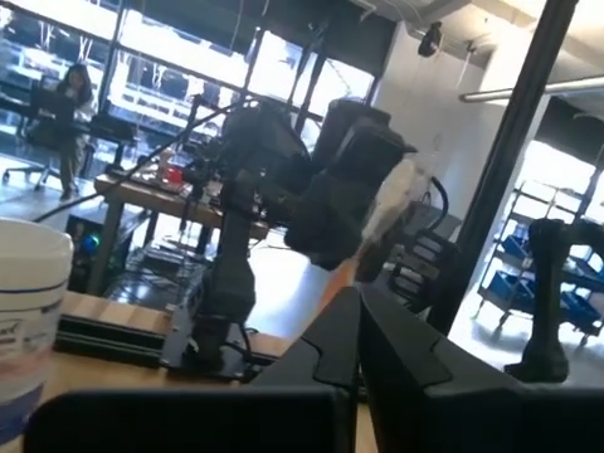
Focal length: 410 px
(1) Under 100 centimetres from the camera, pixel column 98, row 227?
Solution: no
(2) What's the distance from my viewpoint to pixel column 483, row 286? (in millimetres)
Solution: 4786 millimetres
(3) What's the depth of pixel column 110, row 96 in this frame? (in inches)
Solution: 161.1 inches
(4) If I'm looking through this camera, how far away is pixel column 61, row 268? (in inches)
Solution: 15.4 inches
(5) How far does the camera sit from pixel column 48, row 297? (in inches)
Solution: 15.1 inches
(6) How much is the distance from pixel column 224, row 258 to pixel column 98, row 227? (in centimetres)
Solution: 191.5 centimetres
